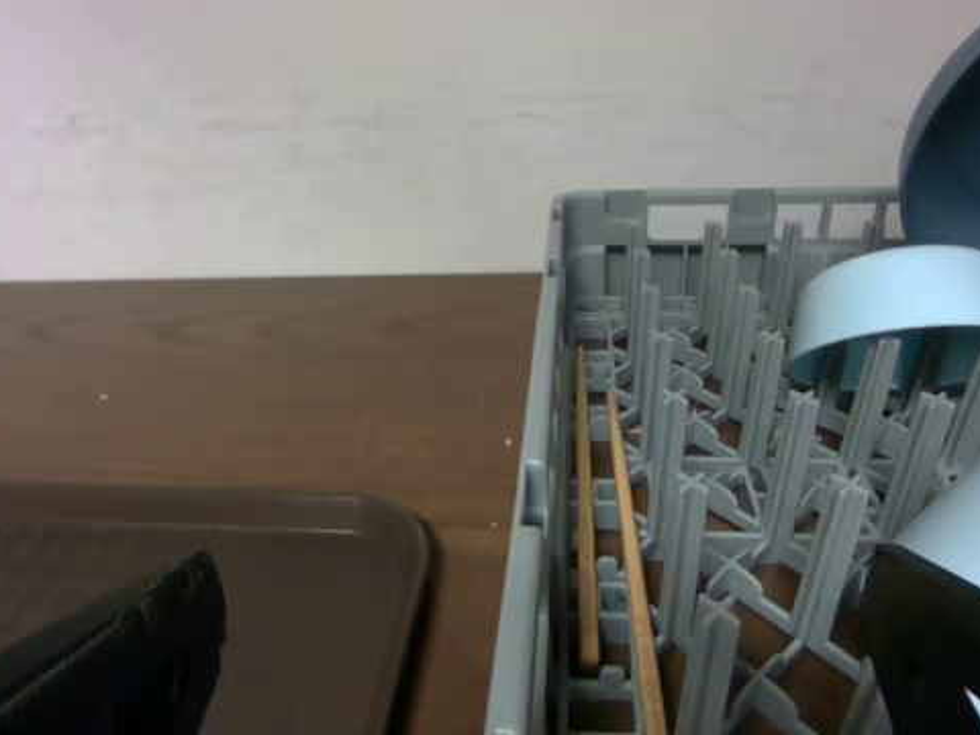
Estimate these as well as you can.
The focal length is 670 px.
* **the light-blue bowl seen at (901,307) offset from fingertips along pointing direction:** 21 cm
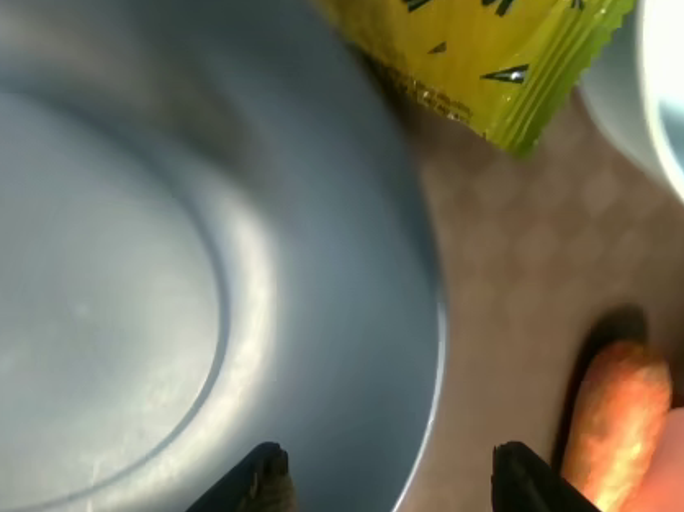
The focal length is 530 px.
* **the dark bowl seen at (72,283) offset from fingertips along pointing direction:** 5 cm
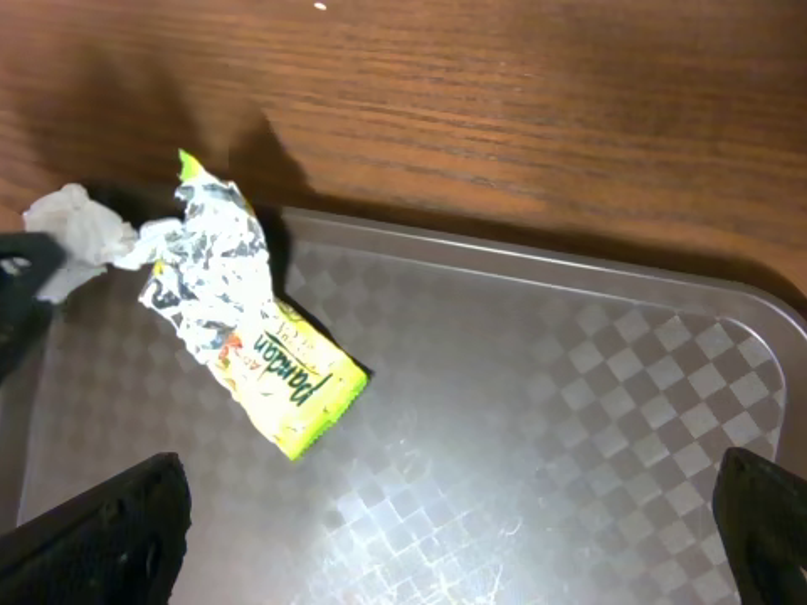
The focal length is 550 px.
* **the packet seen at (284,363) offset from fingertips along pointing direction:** 16 cm
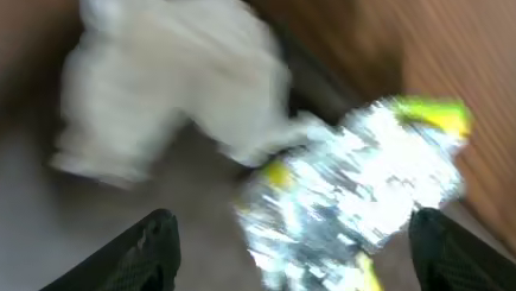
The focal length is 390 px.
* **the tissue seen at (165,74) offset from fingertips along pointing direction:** 2 cm
